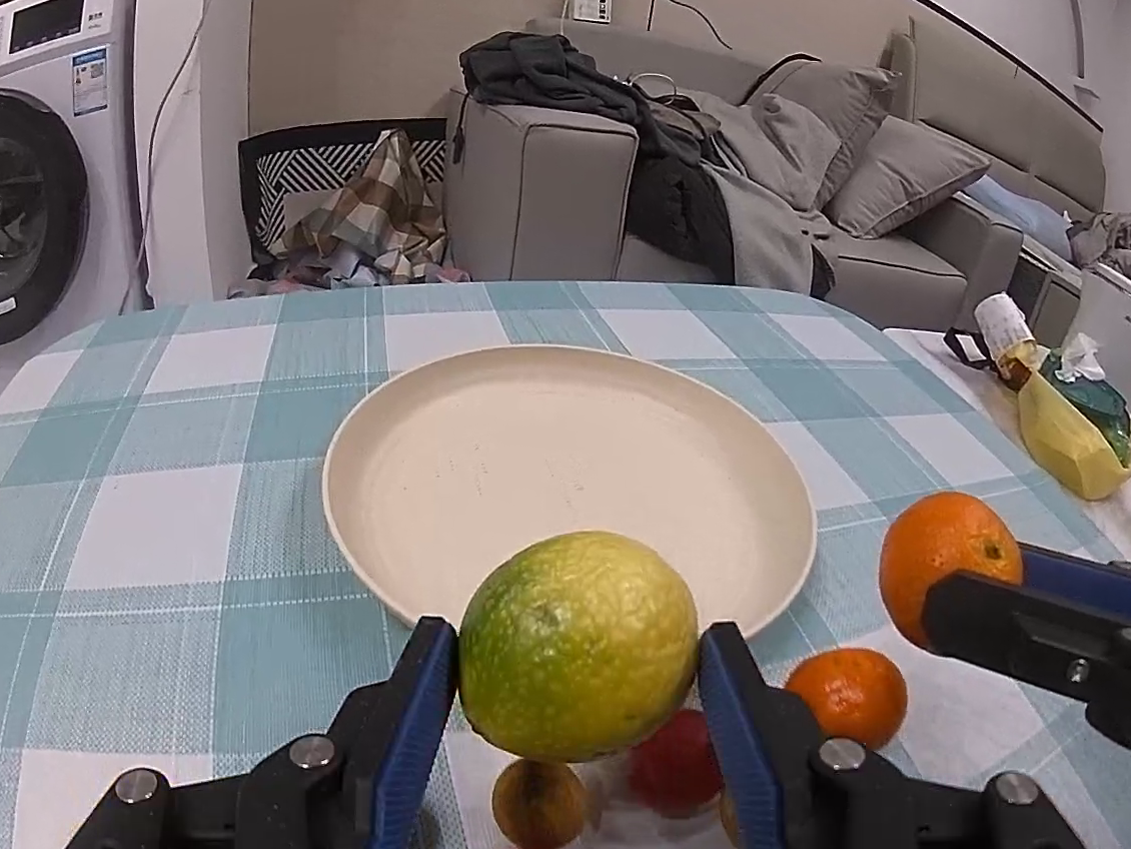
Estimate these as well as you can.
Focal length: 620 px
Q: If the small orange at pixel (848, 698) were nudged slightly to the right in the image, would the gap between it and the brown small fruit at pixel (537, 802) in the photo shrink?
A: no
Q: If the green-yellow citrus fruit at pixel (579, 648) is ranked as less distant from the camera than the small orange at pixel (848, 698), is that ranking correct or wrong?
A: correct
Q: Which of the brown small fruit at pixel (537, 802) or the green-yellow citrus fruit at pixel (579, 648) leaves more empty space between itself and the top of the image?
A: the brown small fruit
